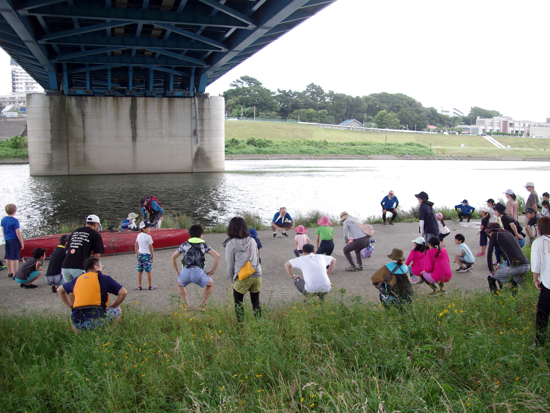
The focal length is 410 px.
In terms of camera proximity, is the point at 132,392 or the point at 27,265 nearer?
the point at 132,392

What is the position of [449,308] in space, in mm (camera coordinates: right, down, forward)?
(2510, 1468, 5820)

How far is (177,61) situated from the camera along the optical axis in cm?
3486

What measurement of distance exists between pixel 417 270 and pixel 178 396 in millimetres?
4729

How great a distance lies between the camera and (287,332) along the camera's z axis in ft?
17.0

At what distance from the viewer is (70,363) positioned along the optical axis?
4568mm

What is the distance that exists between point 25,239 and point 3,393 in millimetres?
9580

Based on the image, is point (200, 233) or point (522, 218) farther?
point (522, 218)

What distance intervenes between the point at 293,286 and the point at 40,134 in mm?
39392

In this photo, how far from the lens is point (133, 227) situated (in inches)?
478

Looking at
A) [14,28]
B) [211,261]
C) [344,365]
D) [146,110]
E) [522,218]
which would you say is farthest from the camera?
[146,110]

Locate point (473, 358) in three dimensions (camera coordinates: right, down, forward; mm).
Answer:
(2221, 1696, 4519)

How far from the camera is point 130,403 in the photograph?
4043mm

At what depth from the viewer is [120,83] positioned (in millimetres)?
47918

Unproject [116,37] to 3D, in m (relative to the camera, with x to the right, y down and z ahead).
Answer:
(-10.90, -11.64, 28.65)

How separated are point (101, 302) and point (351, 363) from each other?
10.4ft

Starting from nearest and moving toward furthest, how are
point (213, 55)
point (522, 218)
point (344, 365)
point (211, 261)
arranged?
point (344, 365) → point (211, 261) → point (522, 218) → point (213, 55)

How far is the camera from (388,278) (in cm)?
582

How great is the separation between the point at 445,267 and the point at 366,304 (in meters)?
1.78

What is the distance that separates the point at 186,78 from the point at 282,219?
34776 millimetres

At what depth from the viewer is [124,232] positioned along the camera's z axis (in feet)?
37.2

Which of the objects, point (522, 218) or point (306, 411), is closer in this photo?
point (306, 411)

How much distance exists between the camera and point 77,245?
636cm
